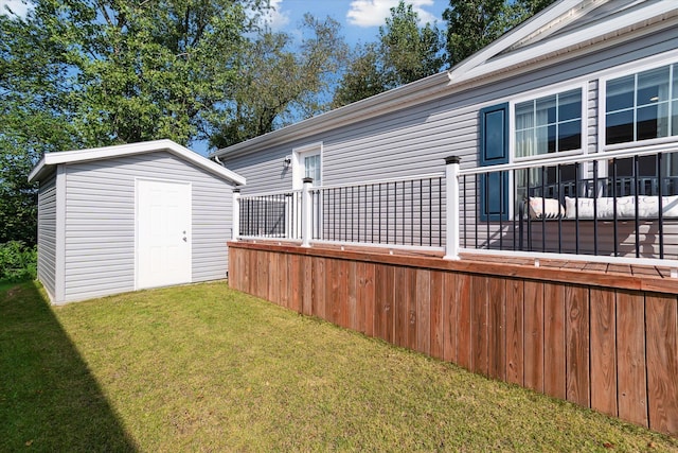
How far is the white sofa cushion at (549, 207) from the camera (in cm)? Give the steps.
Edge pixels: (528, 209), (564, 209)
Actual size ≈ 36.4 cm
Size in pixels = 564 − 528 = 36 px
Focal length ≈ 320 px
Depth = focal length × actual size / size in pixels = 320 × 36.4 / 36 = 323.6 cm
